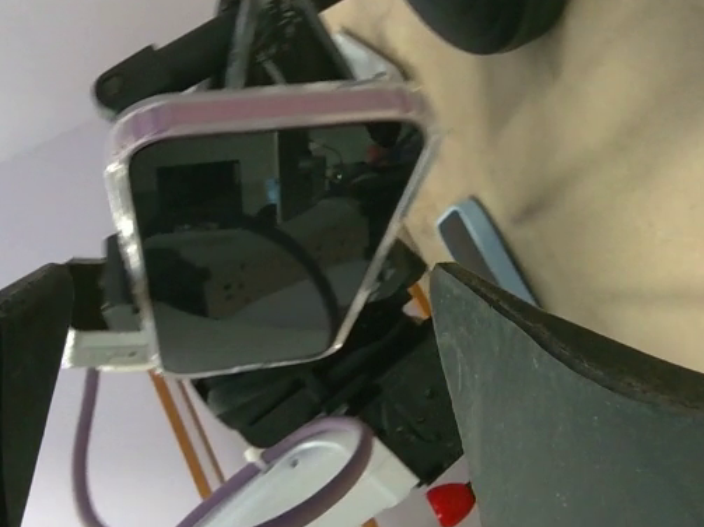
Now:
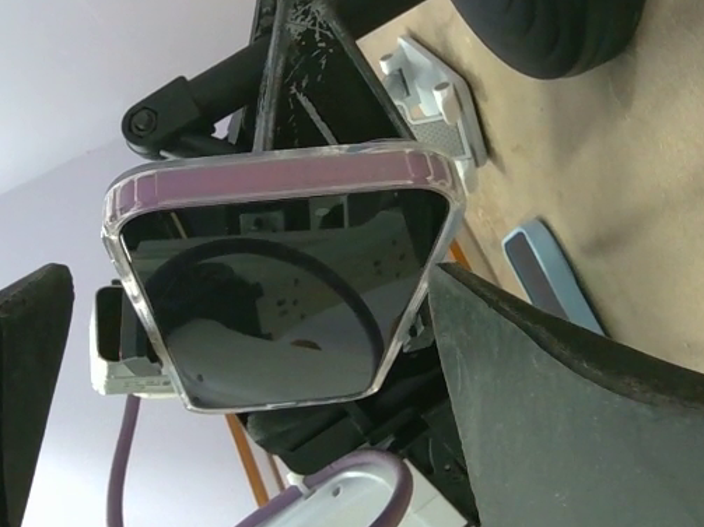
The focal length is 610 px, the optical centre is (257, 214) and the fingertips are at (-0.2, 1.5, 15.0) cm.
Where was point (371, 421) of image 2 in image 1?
[327, 390]
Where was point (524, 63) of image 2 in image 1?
[466, 40]
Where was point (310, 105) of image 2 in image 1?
[277, 72]
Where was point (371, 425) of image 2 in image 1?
[327, 394]
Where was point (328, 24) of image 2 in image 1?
out of view
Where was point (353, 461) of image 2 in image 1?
[311, 431]
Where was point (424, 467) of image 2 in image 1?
[378, 429]
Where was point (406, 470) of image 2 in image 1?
[365, 433]
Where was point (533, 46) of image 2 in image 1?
[476, 22]
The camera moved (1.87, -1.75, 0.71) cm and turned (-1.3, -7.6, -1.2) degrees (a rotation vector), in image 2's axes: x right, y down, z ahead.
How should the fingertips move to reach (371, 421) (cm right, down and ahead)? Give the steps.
In image 1: (327, 390)
Lens distortion: small
With the camera's turn undone = (327, 390) rotated by (1.3, 7.6, 1.2) degrees = (406, 381)
Shift in y = 381 - 421 = -40 px
Pixels from centre = 381 - 214 = 167 px
Depth = (focal length * move down - pixels from centre * move ahead) / shift = (610 * (-1.75) - 167 * 0.71) / (-40) = (-1067.5 - 118.57) / (-40) = -1186.07 / (-40) = 29.7 cm
Right of the camera = (x - centre x) * depth / focal length = (371 - 257) * 29.7 / 610 = 5.6 cm
Down from the camera = (y - centre y) * depth / focal length = (421 - 214) * 29.7 / 610 = 10.1 cm
From the fingertips = (right, down, depth) - fingertips = (5.6, 10.1, 29.7) - (-0.2, 1.5, 15.0) = (5.8, 8.6, 14.7) cm
Is that point where the fingertips would close? no
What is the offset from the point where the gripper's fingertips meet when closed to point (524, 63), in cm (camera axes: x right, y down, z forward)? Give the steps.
In image 1: (466, 40)
Lens distortion: small
With the camera's turn undone = (466, 40) rotated by (1.3, 7.6, 1.2) degrees = (567, 20)
Shift in x = 567 - 524 = 43 px
Pixels from centre = 567 - 257 = 310 px
Depth = (focal length * move right - pixels from centre * move ahead) / shift = (610 * 1.87 - 310 * 0.71) / 43 = (1140.7 - 220.1) / 43 = 920.6 / 43 = 21.4 cm
Right of the camera = (x - centre x) * depth / focal length = (524 - 257) * 21.4 / 610 = 9.4 cm
Down from the camera = (y - centre y) * depth / focal length = (63 - 214) * 21.4 / 610 = -5.3 cm
From the fingertips = (right, down, depth) - fingertips = (9.4, -5.3, 21.4) - (-0.2, 1.5, 15.0) = (9.6, -6.8, 6.4) cm
Is that point where the fingertips would close? no
